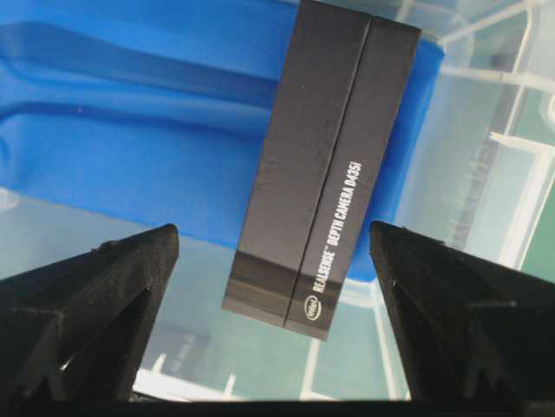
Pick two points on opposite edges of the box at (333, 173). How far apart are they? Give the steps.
Actual size ≈ 5.0 cm
Opposite edges: (262, 153), (374, 185)
Size in pixels = √((374 - 262)² + (185 - 153)²) = 116 px
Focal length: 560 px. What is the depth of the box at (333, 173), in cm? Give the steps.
Depth = focal length · actual size / size in pixels = 560 · 5.0 / 116 = 24.1 cm
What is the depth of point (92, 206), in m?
0.362
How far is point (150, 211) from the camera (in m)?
0.356
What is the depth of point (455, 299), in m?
0.102
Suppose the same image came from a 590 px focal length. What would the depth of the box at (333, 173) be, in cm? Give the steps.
Depth = focal length · actual size / size in pixels = 590 · 5.0 / 116 = 25.4 cm
